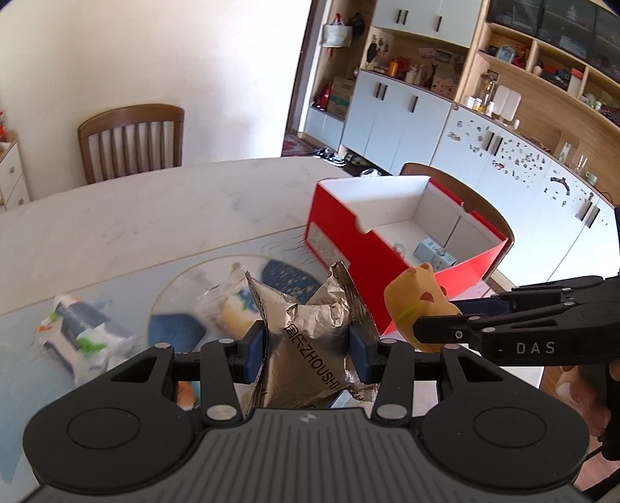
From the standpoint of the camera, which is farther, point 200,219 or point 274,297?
point 200,219

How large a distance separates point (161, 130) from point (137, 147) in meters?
0.128

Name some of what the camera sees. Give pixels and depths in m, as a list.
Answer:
- crumpled silver foil snack bag (310, 348): 0.135 m

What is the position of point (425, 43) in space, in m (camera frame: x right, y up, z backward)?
(1.054, 1.913, -1.902)

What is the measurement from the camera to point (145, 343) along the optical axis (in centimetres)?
28.1

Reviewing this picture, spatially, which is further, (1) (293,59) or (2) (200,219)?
(1) (293,59)

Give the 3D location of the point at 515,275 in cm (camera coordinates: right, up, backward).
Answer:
(149.3, -12.5, -168.3)

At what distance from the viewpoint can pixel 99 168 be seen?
0.935m

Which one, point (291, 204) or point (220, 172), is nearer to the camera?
point (291, 204)

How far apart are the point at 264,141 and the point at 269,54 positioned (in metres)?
0.463

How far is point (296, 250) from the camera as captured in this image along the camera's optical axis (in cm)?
45.9

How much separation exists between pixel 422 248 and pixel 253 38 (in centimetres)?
115.7

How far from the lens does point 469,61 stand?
1.480 metres

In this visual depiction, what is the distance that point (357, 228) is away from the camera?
35.8cm

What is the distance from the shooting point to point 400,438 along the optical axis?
50 millimetres

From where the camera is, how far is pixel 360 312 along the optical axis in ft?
0.490

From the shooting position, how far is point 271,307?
5.56 inches

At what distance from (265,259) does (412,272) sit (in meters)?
0.263
